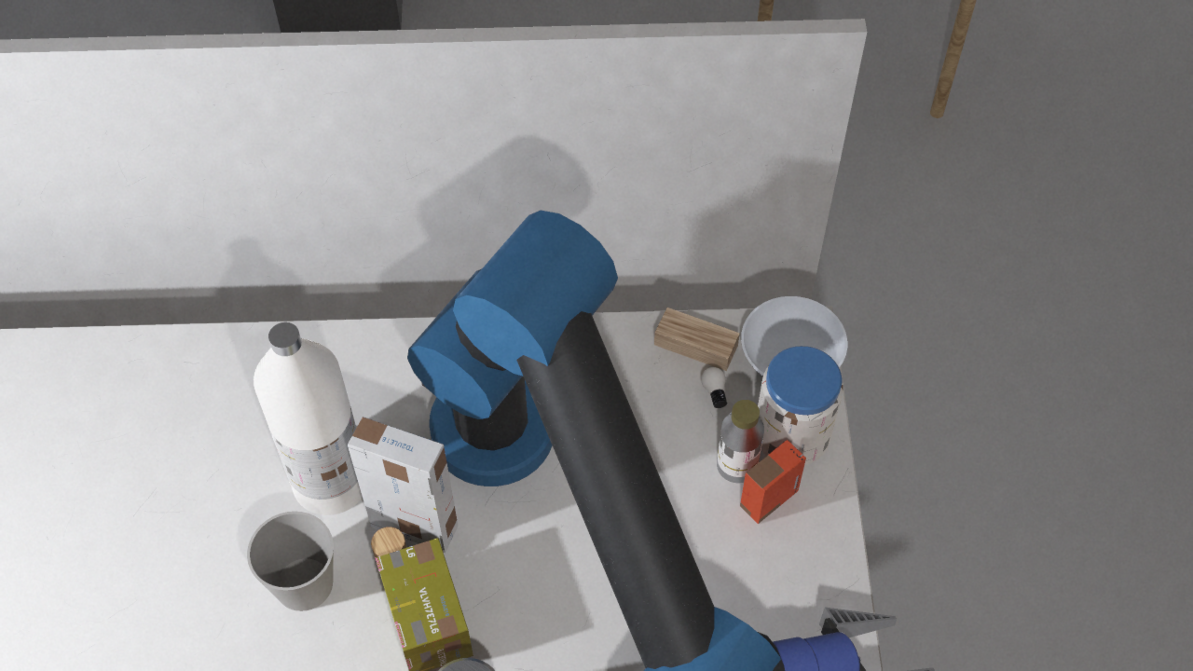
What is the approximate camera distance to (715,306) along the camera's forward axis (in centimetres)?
212.8

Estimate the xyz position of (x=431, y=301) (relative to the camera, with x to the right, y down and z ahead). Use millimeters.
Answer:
(-225, -47, 2096)

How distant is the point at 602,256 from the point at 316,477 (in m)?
0.434

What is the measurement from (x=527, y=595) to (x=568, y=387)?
35.2 centimetres

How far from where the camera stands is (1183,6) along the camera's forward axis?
331.9 cm

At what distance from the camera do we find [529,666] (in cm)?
163.7

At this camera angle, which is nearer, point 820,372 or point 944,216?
point 820,372

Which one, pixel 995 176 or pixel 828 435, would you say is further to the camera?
pixel 995 176

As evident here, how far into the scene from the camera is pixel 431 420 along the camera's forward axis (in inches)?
69.30

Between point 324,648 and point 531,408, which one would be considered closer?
point 324,648

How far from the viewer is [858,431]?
2754mm

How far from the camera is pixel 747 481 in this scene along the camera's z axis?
1.678 meters

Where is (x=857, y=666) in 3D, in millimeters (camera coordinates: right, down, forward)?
(254, 324, 1494)

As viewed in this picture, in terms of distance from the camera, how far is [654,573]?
142.0cm

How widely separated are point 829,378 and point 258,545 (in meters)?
0.642

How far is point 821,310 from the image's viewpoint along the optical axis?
6.074 feet

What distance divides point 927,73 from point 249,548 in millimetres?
2074
